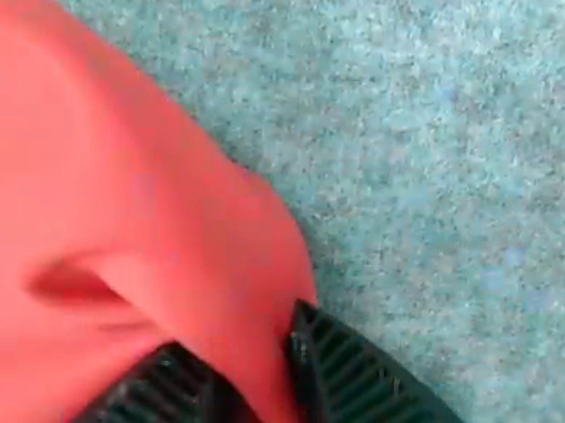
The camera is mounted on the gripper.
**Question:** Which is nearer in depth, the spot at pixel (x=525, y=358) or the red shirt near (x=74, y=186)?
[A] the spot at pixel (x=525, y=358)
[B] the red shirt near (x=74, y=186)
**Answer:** B

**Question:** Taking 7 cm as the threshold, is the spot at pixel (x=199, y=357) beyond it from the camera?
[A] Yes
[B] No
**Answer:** A

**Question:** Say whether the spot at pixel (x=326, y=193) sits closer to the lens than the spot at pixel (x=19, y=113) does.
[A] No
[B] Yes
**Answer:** A

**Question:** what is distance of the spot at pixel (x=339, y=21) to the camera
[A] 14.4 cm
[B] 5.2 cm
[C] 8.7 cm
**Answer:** A

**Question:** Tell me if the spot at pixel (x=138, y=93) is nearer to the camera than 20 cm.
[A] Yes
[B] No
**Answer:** A

